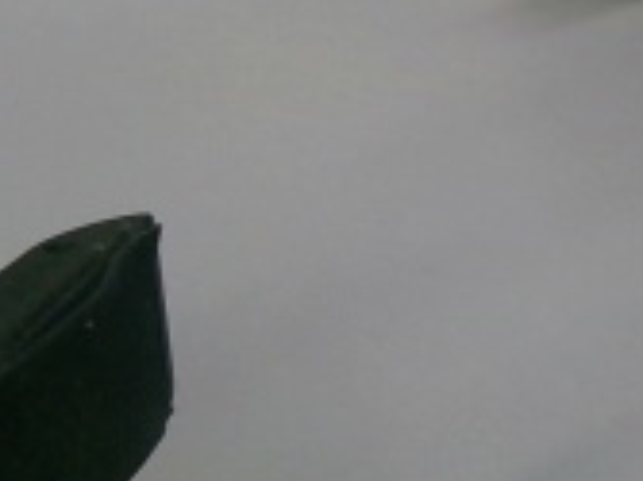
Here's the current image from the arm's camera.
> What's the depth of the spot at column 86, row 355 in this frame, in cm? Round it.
8
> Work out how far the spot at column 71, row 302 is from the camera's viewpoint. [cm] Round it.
8
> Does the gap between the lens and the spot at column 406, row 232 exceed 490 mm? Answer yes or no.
No.
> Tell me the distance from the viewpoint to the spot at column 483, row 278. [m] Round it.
0.20
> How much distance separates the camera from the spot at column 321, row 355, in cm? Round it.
19
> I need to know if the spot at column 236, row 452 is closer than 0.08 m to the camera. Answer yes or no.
No.
